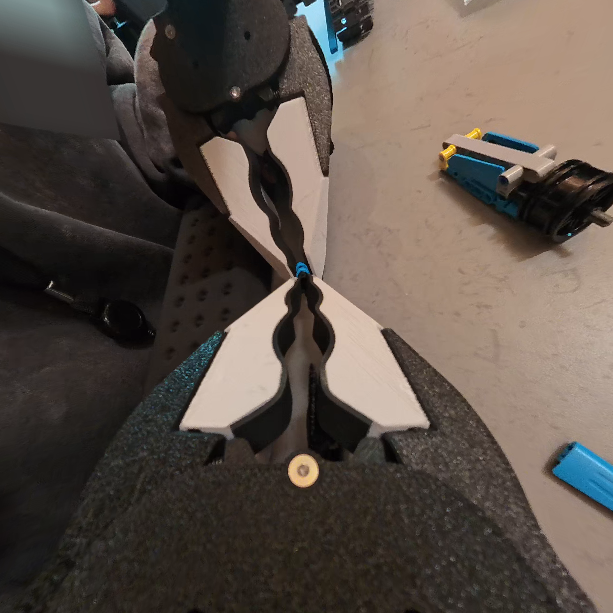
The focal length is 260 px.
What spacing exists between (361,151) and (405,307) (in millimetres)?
148

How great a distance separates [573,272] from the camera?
0.401 feet

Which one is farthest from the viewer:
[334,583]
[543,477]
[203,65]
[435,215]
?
[435,215]

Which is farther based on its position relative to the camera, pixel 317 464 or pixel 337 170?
pixel 337 170

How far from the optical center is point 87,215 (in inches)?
7.83

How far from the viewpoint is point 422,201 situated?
173 mm

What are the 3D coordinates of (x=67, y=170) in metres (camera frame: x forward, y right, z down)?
(0.189, -0.176, -0.100)

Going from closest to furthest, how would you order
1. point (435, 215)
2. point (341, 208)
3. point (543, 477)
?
point (543, 477) < point (435, 215) < point (341, 208)

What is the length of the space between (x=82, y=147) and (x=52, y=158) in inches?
1.00

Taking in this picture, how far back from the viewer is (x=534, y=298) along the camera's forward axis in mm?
125

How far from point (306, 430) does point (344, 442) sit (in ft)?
0.255

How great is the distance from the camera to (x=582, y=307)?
11.6 centimetres

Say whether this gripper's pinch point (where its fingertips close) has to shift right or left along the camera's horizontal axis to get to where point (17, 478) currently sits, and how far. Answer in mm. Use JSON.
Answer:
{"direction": "left", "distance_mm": 150}

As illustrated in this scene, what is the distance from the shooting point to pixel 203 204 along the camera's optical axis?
253 millimetres

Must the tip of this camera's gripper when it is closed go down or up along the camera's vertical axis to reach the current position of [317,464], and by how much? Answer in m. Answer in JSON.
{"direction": "down", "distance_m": 0.048}

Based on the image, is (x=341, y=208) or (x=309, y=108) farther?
(x=341, y=208)

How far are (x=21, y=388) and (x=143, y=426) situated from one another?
142 millimetres

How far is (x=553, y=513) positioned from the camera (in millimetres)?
96

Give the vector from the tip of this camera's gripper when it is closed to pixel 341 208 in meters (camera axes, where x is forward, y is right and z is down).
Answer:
(0.050, 0.028, -0.062)

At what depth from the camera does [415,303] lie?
0.148 metres

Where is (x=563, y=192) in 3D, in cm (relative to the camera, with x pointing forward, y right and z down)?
(11.1, 11.1, -4.9)

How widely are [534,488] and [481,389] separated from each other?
39 mm

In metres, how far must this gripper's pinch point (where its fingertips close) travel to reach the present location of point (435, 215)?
0.095

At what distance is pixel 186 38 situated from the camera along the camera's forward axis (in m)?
0.132

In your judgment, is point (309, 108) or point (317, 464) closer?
point (317, 464)

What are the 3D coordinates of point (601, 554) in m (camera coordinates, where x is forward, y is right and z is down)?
(0.088, 0.101, 0.085)

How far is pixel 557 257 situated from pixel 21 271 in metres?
0.298
